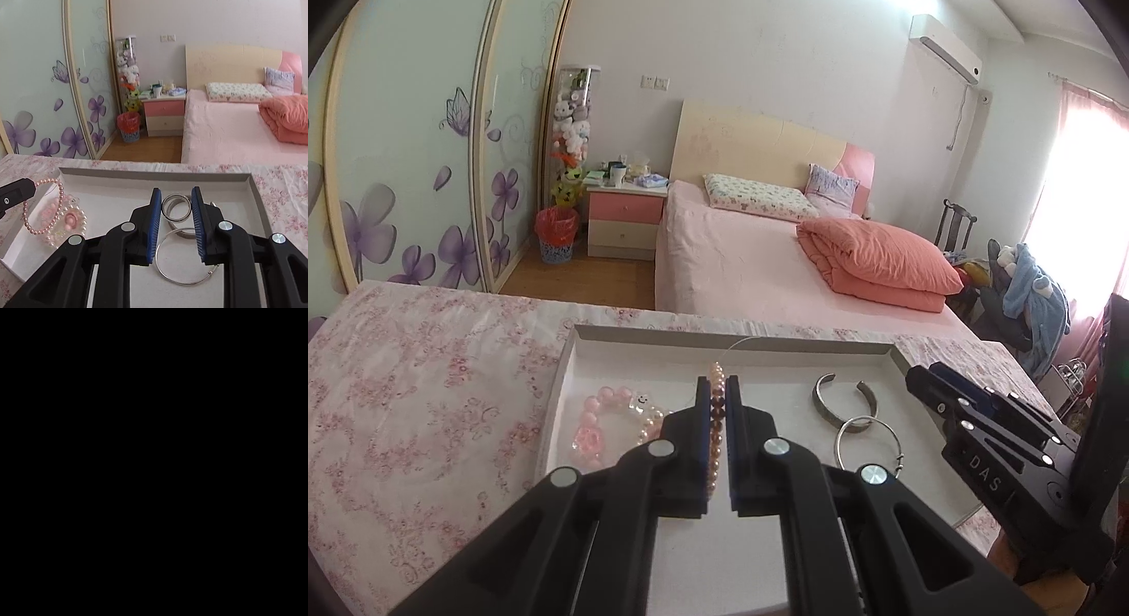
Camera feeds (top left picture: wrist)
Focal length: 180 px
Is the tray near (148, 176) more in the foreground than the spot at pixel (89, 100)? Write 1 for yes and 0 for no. 1
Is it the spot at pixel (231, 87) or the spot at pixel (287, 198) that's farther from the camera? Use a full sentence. In this photo, of the spot at pixel (231, 87) and the spot at pixel (287, 198), the more distant one is the spot at pixel (231, 87).
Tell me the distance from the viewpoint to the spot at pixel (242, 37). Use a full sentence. The picture puts the spot at pixel (242, 37) at a depth of 4.9 feet.
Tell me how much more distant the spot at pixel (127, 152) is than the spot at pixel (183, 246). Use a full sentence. Relative to the camera, the spot at pixel (127, 152) is deeper than the spot at pixel (183, 246) by 5.3 feet.
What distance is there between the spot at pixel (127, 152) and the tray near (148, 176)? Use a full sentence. The Euclidean distance from the spot at pixel (127, 152) to the tray near (148, 176) measures 5.1 feet.
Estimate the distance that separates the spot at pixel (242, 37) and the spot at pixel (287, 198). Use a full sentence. The distance separating the spot at pixel (242, 37) and the spot at pixel (287, 198) is roughly 6.7 feet.
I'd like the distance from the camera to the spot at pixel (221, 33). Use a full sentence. Looking through the camera, the spot at pixel (221, 33) is about 5.1 feet away.
